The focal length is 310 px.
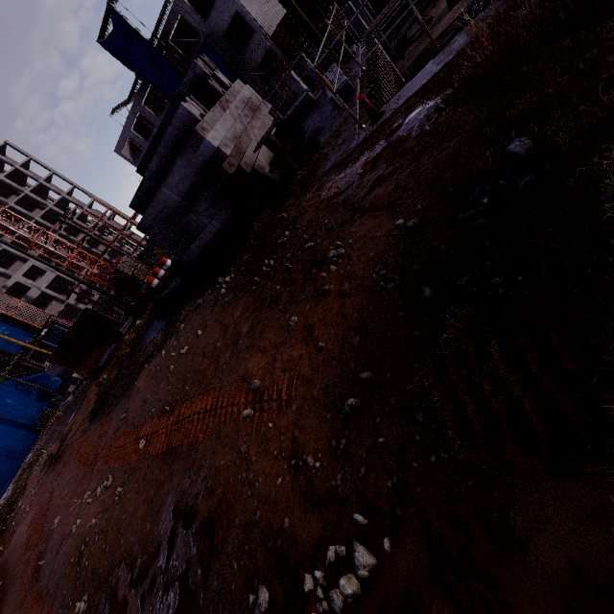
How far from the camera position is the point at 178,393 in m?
5.96

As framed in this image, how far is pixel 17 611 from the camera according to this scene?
6.45 m

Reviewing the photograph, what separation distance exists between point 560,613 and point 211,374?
476cm

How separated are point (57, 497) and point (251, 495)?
1095cm

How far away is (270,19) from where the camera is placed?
1282 inches

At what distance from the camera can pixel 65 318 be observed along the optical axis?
5625cm

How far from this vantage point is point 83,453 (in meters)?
9.81

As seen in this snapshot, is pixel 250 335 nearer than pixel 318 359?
No

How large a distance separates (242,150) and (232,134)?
41 centimetres

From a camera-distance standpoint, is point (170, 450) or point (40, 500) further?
point (40, 500)

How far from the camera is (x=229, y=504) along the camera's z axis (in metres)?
2.84

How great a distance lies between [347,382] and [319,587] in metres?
1.34

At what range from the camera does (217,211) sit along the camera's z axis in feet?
27.9

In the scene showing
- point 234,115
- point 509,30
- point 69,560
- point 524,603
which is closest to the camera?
point 524,603

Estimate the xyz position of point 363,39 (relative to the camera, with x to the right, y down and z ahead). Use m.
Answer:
(1.95, -9.28, 10.66)

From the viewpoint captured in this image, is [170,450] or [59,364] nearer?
[170,450]

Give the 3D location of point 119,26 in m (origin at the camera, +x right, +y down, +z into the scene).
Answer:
(-18.05, -27.01, 29.55)

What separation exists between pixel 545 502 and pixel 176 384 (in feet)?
20.6

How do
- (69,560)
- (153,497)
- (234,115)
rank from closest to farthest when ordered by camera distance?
(153,497) → (69,560) → (234,115)

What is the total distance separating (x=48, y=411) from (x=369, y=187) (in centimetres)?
5796

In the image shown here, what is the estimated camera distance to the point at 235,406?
12.1ft

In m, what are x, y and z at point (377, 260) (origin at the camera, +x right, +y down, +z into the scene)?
(0.73, -0.48, 3.19)

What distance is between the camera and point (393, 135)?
14.6 ft
